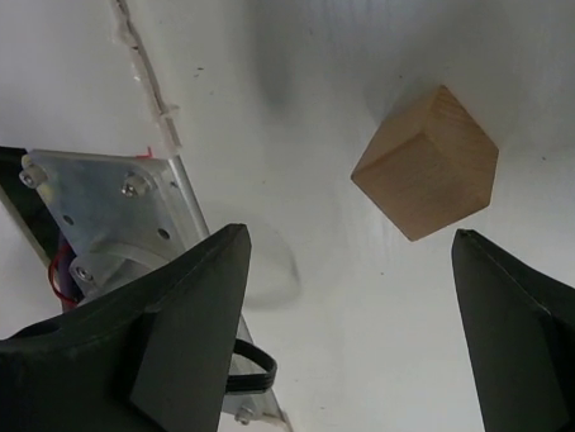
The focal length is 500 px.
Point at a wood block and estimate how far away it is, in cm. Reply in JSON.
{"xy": [426, 167], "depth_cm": 13.4}
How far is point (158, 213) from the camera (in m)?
0.217
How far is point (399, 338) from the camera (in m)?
0.231
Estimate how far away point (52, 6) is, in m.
0.175
